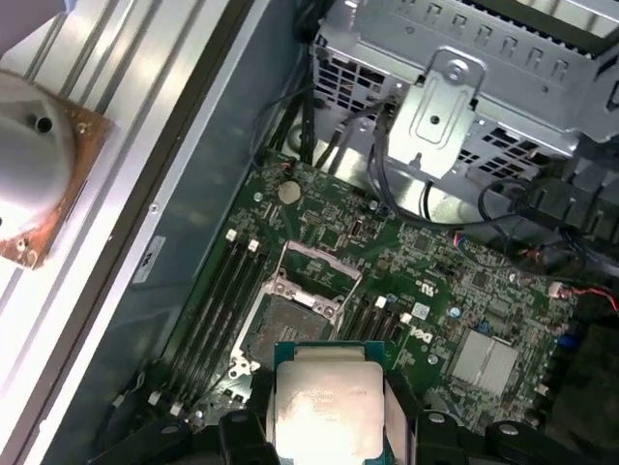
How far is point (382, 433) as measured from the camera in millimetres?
151

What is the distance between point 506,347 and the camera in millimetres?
319

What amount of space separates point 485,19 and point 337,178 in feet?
0.517

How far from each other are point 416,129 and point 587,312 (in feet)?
0.704

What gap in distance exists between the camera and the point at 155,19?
37.2cm

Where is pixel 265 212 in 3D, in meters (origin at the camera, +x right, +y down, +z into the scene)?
(-0.037, -0.021, 0.336)

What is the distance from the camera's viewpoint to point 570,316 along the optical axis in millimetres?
326

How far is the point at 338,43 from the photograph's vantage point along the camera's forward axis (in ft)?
0.868

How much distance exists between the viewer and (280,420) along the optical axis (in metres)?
0.150

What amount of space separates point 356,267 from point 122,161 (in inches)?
9.49

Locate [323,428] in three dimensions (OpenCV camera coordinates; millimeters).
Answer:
(6, 75, 150)

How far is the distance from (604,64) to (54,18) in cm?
46.7

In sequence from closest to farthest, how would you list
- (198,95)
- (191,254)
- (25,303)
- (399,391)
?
(399,391) → (198,95) → (191,254) → (25,303)

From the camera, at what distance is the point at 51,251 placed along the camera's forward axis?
1.166 feet

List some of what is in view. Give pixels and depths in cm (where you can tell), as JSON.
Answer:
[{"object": "motherboard", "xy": [435, 281], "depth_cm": 33.1}, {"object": "cpu cover", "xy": [324, 254]}]

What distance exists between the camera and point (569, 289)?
32.5 centimetres

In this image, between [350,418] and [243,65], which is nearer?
[350,418]

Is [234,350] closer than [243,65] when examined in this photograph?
No
